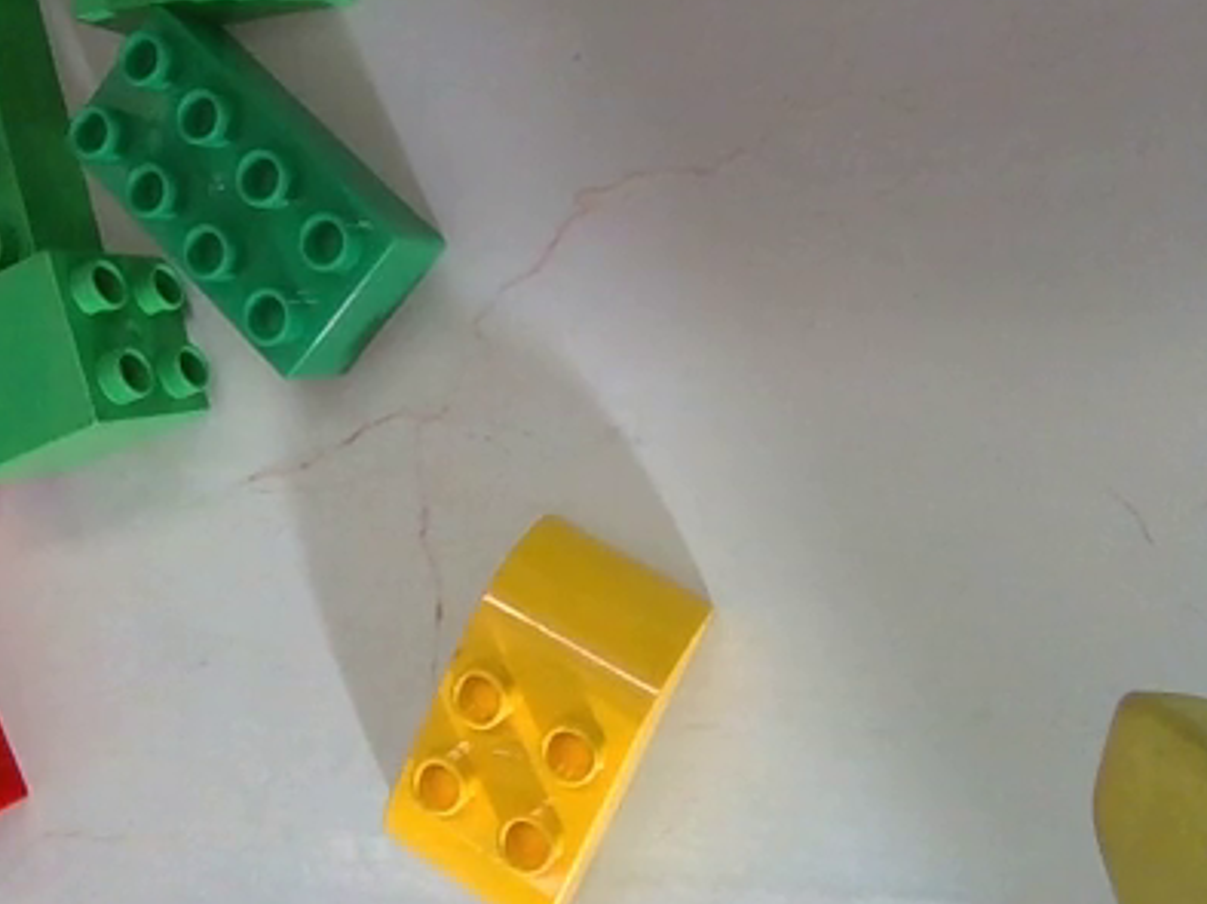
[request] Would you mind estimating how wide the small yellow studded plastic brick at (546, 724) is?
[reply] 3.2 cm
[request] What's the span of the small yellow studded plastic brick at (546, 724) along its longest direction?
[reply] 5.7 cm
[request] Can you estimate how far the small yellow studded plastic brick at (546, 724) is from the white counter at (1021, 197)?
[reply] 10.6 cm
